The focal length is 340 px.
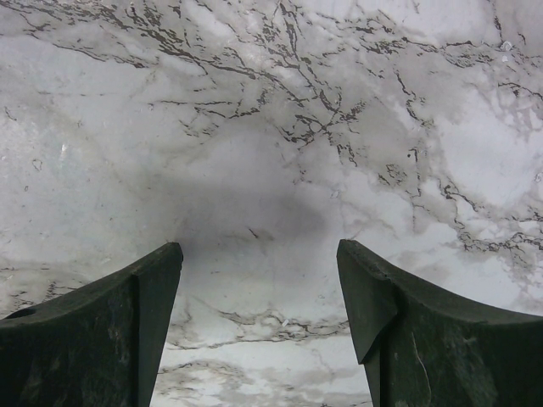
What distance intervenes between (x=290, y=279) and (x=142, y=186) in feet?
0.288

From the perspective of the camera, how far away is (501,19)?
0.475 ft

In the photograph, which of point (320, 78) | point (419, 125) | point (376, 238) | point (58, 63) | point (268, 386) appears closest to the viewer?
point (58, 63)

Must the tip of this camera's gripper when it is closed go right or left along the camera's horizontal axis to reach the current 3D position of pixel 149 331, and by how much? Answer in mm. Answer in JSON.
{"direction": "left", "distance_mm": 34}

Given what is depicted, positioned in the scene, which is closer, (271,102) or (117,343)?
(117,343)

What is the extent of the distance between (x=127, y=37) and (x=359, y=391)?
0.821ft

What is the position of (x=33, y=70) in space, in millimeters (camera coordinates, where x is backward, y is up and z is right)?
(-113, 46, -82)

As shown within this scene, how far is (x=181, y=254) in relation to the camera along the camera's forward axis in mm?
153

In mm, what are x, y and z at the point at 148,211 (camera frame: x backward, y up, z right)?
(-143, -3, -54)

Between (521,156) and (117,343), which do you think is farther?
(521,156)

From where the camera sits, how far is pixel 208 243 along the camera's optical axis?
157 mm

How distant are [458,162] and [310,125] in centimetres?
8.5

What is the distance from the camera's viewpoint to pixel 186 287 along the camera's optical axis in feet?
0.537

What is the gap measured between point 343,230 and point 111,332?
0.389ft

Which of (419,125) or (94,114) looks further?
(419,125)

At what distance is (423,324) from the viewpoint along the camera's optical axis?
70mm

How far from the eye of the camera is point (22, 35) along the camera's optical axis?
0.108 metres

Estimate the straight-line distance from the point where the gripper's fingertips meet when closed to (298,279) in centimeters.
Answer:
4.1

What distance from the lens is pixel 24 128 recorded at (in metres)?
0.119

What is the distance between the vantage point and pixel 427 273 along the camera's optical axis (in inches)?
7.87

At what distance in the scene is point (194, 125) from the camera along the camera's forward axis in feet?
0.436

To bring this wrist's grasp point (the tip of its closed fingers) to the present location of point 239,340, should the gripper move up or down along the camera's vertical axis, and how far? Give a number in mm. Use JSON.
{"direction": "down", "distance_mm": 58}

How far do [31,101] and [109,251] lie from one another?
2.59 inches

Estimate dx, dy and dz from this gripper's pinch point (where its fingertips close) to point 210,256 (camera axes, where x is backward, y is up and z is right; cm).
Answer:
(-1.1, -0.6, -2.3)

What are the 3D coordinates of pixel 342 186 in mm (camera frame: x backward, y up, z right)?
(-161, 9, 33)

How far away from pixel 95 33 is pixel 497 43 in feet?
0.546

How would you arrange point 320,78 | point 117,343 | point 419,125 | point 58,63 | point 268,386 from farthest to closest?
point 268,386
point 419,125
point 320,78
point 58,63
point 117,343
